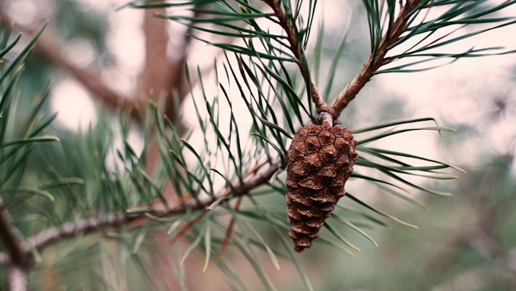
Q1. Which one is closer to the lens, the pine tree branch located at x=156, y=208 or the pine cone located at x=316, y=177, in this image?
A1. It's the pine cone.

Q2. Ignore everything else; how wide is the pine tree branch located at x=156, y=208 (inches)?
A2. Approximately 0.3 inches.

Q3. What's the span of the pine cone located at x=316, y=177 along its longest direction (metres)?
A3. It comes to about 0.044 metres.

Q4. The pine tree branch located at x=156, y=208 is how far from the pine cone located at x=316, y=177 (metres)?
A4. Roughly 0.098 metres in a straight line.

